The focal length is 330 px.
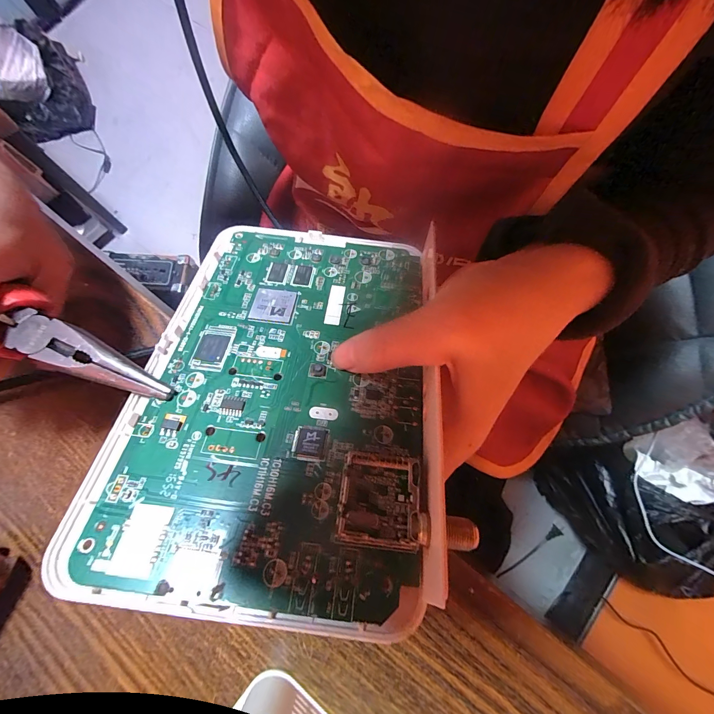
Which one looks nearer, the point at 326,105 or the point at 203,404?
the point at 203,404

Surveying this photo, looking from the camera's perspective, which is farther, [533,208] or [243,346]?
[533,208]

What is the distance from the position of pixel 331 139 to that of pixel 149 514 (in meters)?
0.21

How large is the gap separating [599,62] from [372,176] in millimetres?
107

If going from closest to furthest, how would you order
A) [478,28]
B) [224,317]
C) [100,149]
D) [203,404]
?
[203,404] < [224,317] < [478,28] < [100,149]

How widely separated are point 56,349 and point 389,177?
174 mm

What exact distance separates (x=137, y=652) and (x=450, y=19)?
0.42 meters

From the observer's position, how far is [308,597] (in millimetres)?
96

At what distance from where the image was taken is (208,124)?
3.759 ft

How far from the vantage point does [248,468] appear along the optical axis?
0.12 metres

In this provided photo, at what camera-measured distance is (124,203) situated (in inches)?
40.10

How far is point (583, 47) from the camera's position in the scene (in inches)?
4.73

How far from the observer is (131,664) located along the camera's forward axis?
0.15 m

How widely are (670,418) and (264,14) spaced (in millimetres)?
559

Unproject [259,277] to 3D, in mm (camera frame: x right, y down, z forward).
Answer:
(-50, -40, 166)

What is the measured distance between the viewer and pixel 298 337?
0.15 metres

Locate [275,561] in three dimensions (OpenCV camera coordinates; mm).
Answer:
(-25, 63, 100)

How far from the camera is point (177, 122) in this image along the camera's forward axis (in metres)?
1.11

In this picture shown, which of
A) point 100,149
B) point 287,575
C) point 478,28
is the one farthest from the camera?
point 100,149

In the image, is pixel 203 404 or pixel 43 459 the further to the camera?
pixel 43 459

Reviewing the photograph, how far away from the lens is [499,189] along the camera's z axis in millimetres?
185

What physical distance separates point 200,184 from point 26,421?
1.23 meters

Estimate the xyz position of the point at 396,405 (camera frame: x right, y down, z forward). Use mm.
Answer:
(16, 19, 132)
